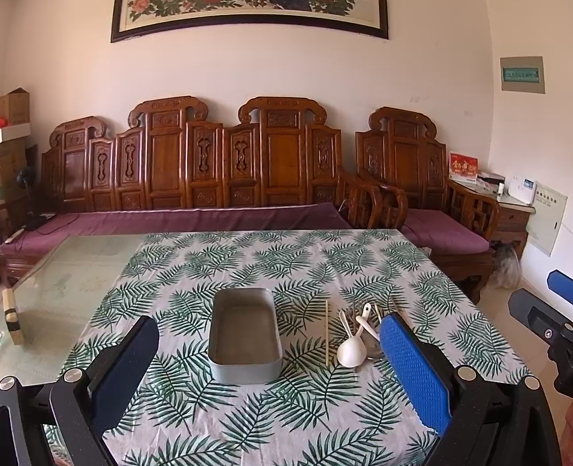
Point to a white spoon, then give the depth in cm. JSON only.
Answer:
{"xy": [351, 351], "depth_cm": 45.0}

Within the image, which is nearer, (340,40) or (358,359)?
(358,359)

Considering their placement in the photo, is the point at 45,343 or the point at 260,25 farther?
the point at 260,25

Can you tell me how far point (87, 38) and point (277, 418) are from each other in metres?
2.25

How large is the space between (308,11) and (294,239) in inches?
56.97

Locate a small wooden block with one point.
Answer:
(13, 315)

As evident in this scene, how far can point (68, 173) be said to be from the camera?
4.621 feet

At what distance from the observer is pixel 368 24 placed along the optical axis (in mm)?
1333

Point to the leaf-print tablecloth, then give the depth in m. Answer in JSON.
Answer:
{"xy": [270, 417], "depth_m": 0.345}

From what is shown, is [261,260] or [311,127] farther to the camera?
[311,127]

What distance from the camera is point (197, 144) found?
4.904ft

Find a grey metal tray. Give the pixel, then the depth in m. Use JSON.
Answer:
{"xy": [244, 335], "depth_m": 0.508}

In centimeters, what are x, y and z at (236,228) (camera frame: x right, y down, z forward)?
(-23.6, -2.0, 126.9)

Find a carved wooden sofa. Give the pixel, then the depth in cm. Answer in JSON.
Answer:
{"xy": [225, 186], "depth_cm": 155.1}

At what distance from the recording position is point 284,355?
47.1 centimetres

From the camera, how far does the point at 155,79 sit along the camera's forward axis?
4.464 feet

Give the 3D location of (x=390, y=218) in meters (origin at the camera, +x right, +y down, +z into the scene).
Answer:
(0.495, -0.072, 1.231)

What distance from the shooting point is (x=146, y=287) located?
2.065ft

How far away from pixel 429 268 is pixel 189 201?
4.326 feet

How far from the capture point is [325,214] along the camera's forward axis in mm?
1478

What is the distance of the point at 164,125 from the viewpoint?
1443 millimetres

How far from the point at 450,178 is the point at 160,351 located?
197.0 cm
